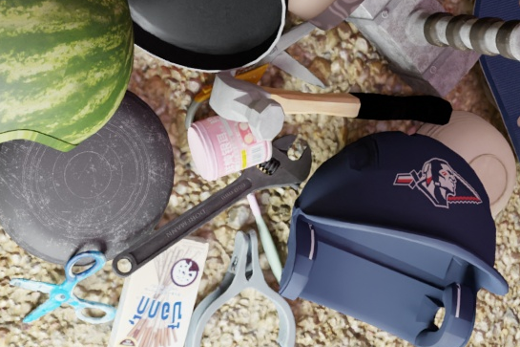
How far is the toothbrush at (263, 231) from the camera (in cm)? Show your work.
Edge pixels: (249, 194), (280, 280)
Physical size across the line of sight ≈ 10.7 cm
Apparent size = sqrt((280 - 249)^2 + (280 - 194)^2) = 91 px
Focal length ≈ 880 px
Distance from the camera = focal length * physical size / apparent size = 880 * 10.7 / 91 = 103.5 cm
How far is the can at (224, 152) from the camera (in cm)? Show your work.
Edge pixels: (189, 148), (272, 148)
Physical size across the line of sight ≈ 9.2 cm
Apparent size = 272 - 189 = 83 px
Distance from the camera = focal length * physical size / apparent size = 880 * 9.2 / 83 = 97.5 cm
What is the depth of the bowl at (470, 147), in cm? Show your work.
Edge pixels: (424, 124), (502, 210)
Physical size across the line of sight ≈ 14.5 cm
Apparent size = sqrt((502 - 424)^2 + (210 - 124)^2) = 116 px
Distance from the camera = focal length * physical size / apparent size = 880 * 14.5 / 116 = 110.0 cm
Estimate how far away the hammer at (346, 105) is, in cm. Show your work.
Edge pixels: (210, 96), (448, 122)
Physical size across the line of sight ≈ 27.3 cm
Apparent size = sqrt((448 - 210)^2 + (122 - 96)^2) = 239 px
Distance from the camera = focal length * physical size / apparent size = 880 * 27.3 / 239 = 100.5 cm
